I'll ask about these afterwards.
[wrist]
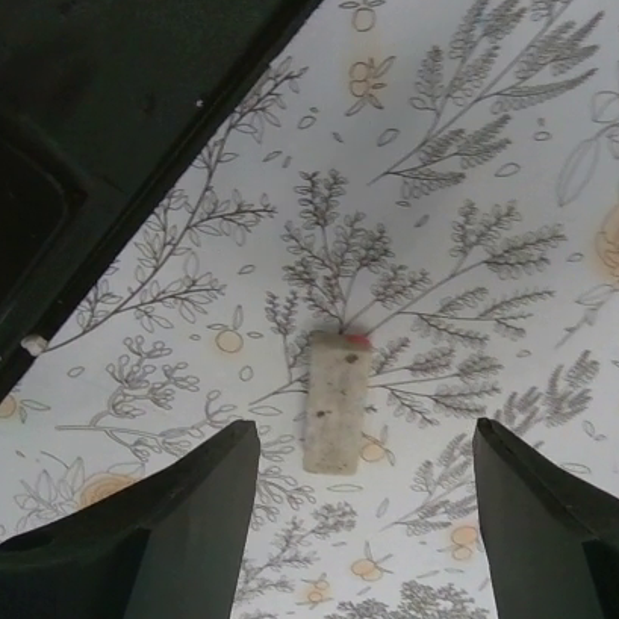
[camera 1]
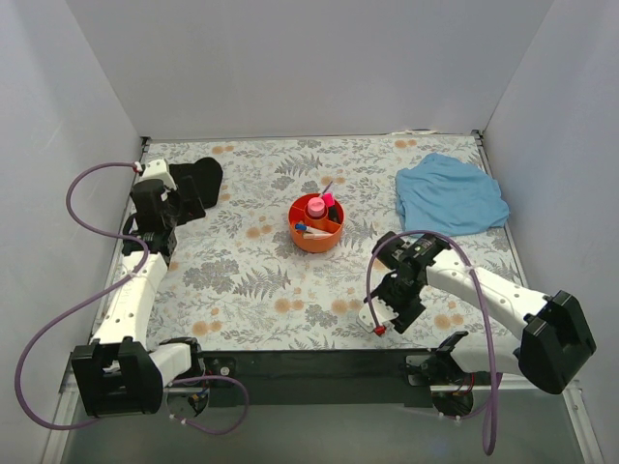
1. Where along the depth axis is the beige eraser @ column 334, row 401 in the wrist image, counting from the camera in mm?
Its depth is about 204 millimeters.
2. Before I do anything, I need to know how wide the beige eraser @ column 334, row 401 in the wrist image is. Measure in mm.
Around 20 millimeters across.
